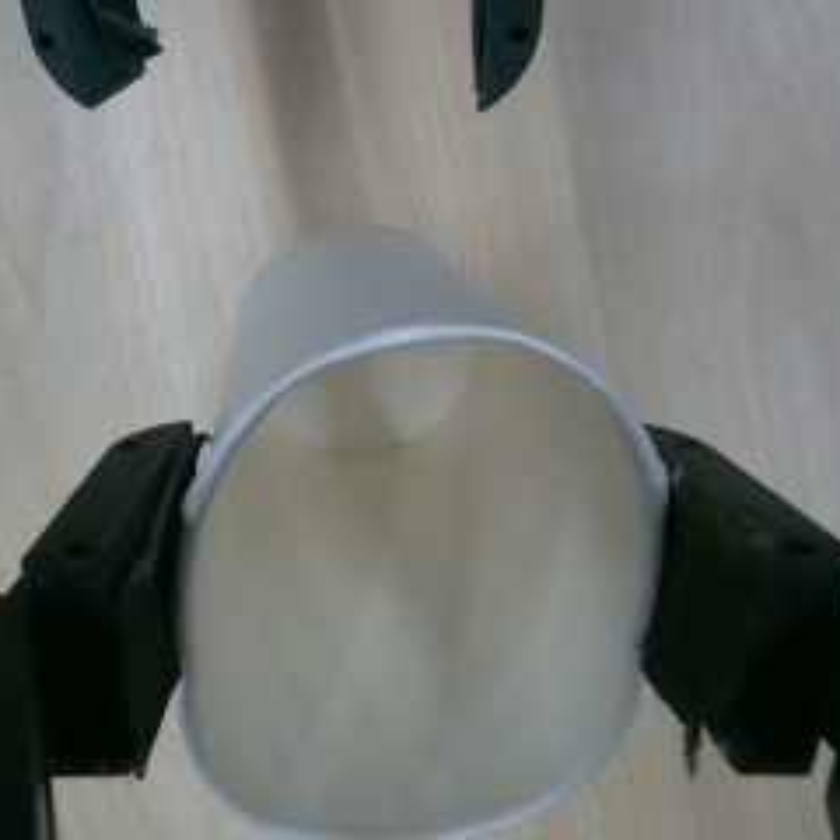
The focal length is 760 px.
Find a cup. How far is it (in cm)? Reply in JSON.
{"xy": [418, 565], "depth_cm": 13.5}
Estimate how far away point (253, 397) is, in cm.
7.3
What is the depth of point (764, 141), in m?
0.189
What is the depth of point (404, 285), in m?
0.090
